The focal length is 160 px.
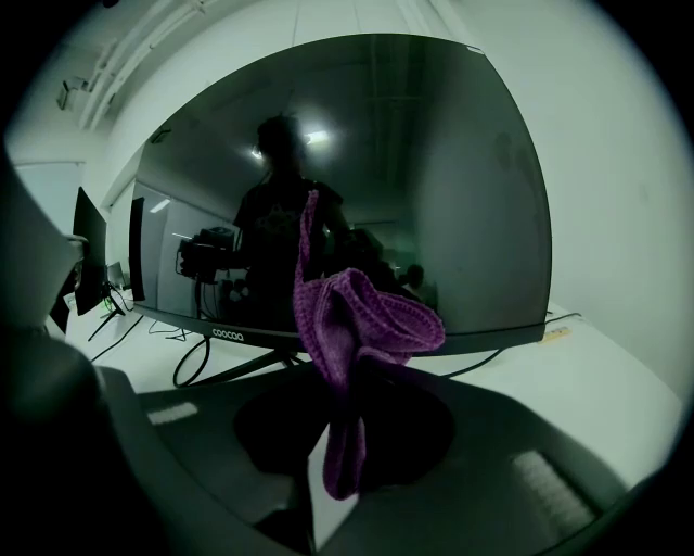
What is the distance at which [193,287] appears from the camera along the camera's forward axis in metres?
0.14

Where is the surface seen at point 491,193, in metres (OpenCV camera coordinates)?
(0.112, -0.064, 0.095)

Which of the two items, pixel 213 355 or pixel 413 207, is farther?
pixel 213 355

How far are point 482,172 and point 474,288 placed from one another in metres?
0.09

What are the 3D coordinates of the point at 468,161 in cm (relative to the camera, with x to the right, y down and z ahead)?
(9.5, -9.0, 9.4)

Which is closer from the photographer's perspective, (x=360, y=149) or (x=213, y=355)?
(x=360, y=149)

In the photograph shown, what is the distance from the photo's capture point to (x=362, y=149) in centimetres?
10.6

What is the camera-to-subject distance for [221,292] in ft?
0.44

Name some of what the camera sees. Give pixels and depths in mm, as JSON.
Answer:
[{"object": "purple cloth", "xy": [358, 327], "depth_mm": 95}]

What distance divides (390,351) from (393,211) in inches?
3.71

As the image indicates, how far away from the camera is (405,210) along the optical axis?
10.9 cm

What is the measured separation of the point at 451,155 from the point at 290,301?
17.1 cm

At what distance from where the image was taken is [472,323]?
0.356ft

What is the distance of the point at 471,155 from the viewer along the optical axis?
0.307ft

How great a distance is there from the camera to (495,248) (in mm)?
99

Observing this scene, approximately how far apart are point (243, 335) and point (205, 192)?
0.494 ft

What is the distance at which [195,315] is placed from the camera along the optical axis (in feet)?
0.47

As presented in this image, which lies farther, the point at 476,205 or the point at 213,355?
the point at 213,355
